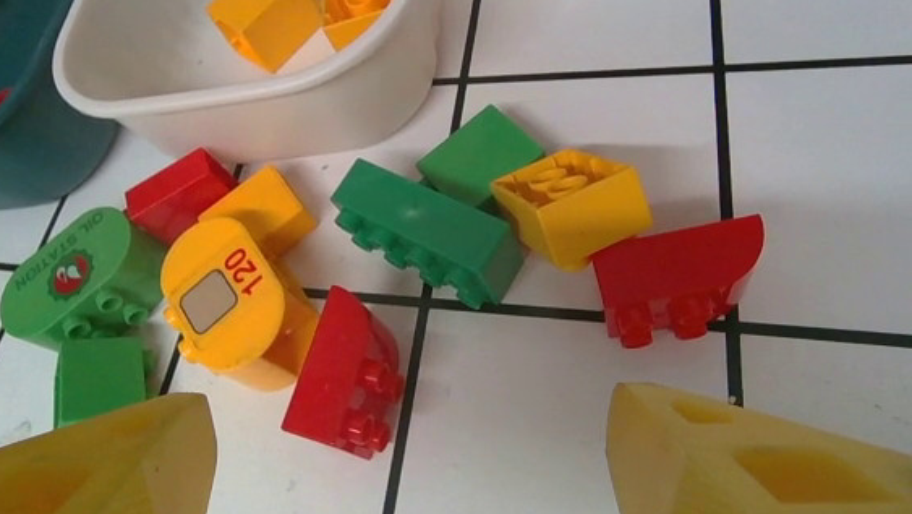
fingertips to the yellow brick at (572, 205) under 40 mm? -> nope
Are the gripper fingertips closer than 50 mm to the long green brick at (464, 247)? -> nope
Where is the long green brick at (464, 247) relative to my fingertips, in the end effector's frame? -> 20 mm right, 35 mm down, 106 mm forward
